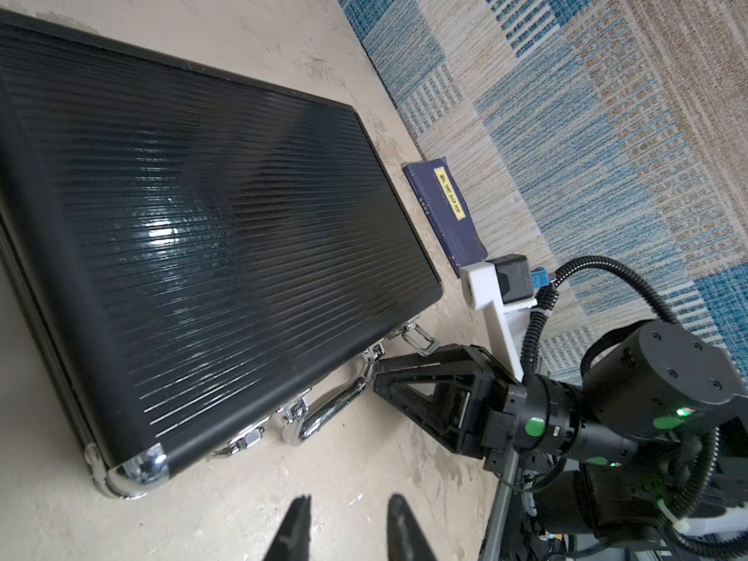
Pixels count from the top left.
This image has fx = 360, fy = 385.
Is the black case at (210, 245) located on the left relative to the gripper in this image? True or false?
true
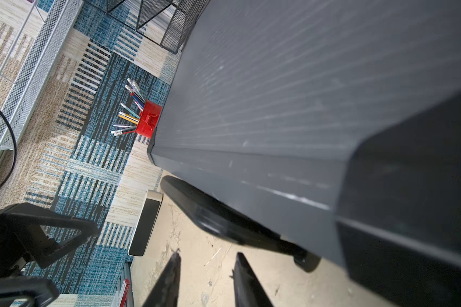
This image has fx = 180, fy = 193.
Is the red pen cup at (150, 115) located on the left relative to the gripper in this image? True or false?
true
